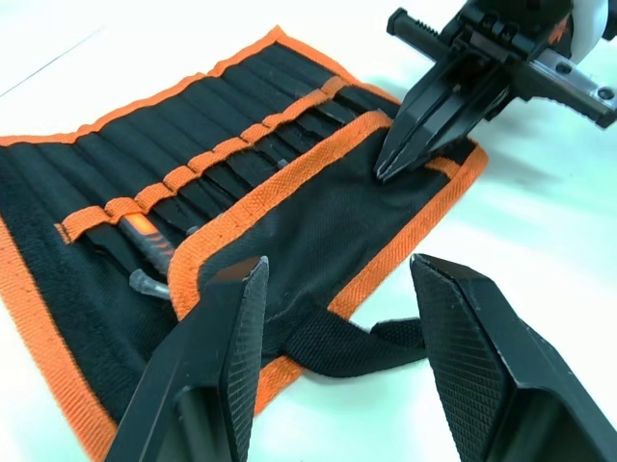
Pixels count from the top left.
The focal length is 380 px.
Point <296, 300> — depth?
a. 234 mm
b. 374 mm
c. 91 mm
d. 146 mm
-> d
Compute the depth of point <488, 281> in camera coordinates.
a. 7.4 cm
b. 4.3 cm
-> a
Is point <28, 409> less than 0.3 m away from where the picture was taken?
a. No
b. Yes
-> b
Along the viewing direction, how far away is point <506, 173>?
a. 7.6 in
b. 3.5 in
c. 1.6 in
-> a
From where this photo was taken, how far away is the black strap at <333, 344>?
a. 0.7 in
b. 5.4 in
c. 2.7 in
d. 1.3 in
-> b
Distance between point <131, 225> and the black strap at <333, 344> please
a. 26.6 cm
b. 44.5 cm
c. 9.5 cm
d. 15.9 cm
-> c
